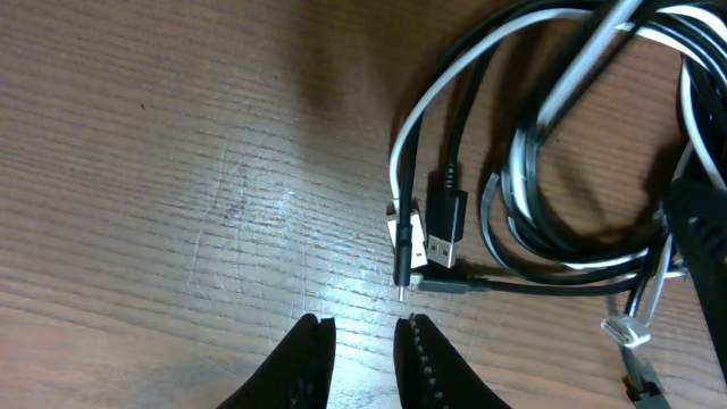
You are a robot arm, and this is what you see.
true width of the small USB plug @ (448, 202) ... 1.5 cm
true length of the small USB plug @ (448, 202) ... 3.1 cm
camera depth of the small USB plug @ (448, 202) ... 14.8 cm
